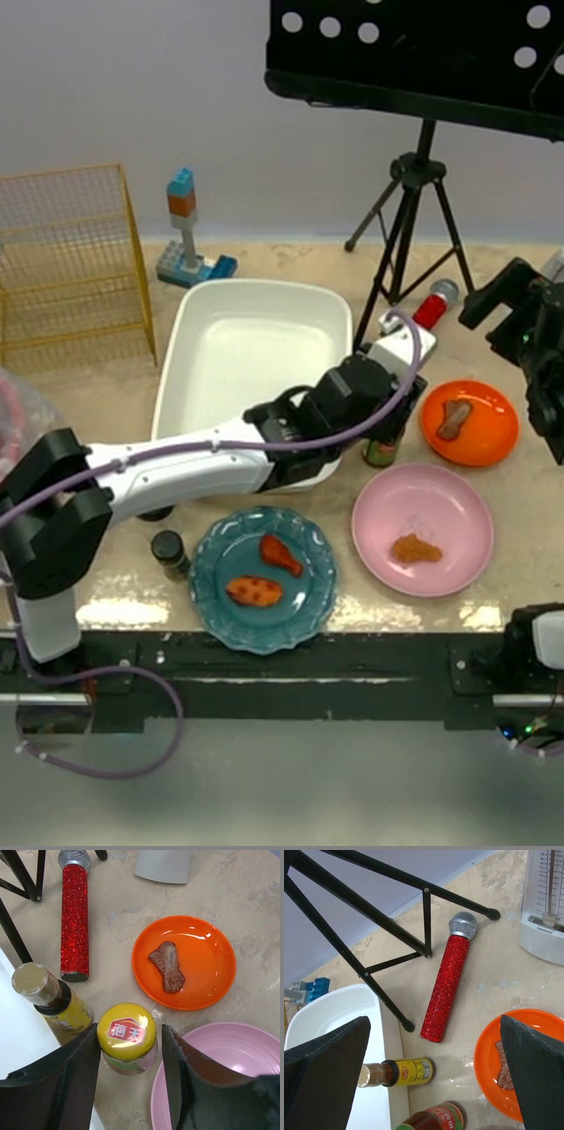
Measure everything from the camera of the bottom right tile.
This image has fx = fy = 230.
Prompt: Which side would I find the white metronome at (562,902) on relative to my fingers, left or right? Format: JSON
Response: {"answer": "right"}

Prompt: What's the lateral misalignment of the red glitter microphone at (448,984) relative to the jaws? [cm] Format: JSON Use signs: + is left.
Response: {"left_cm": -2.3}

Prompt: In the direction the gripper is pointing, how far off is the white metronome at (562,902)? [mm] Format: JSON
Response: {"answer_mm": 158}

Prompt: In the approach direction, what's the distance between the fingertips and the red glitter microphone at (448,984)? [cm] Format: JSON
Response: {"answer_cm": 17.5}

